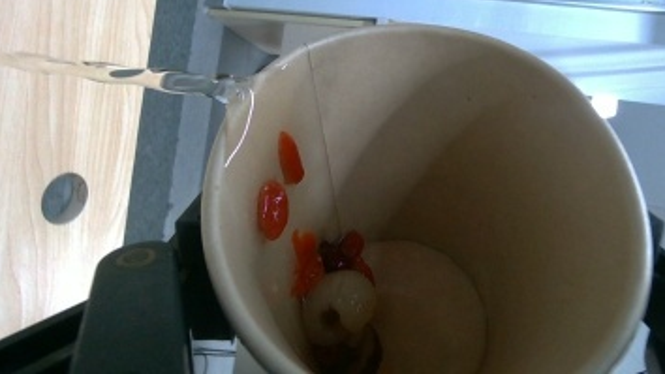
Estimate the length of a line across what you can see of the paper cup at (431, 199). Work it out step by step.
Actual size ≈ 7.6 cm
Edge pixels: (201, 199), (641, 199)
Size in pixels = 641 − 201 = 440 px
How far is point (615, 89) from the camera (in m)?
1.83
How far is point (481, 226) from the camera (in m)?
0.13
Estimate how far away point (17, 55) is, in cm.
32.5
